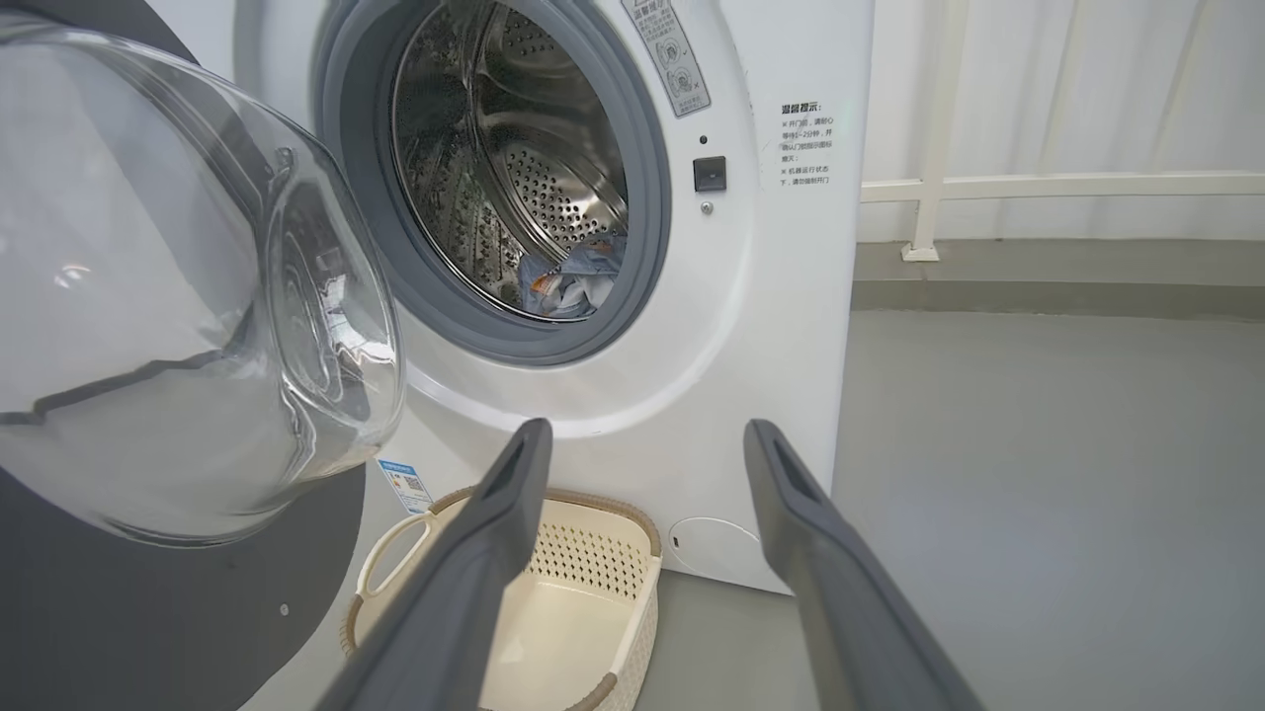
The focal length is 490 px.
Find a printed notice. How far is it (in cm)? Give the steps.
Location: (805, 144)
Endpoints: (806, 102), (806, 185)
Span in pixels = 185 − 102 = 83 px
True span ≈ 4.5 cm
Depth = focal length × true span / span in pixels = 490 × 4.5 / 83 = 26.6 cm
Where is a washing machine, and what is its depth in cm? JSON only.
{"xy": [595, 149], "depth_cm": 64.8}
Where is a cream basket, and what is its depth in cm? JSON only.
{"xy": [573, 640], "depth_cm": 51.7}
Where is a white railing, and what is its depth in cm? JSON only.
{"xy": [933, 189], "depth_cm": 86.2}
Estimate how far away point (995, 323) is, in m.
0.94
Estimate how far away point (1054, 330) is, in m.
0.90
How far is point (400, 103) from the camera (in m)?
0.44
